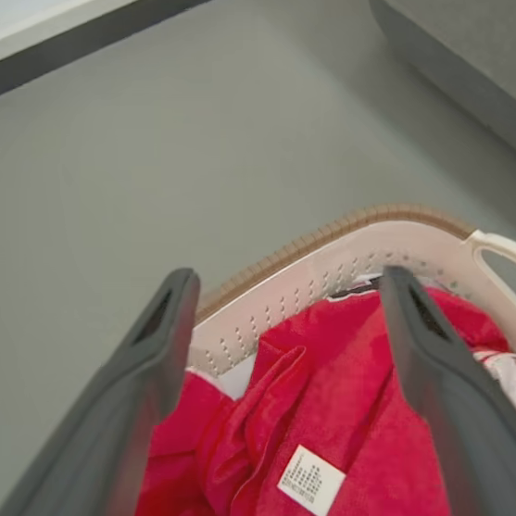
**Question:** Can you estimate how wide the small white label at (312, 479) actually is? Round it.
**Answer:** 3cm

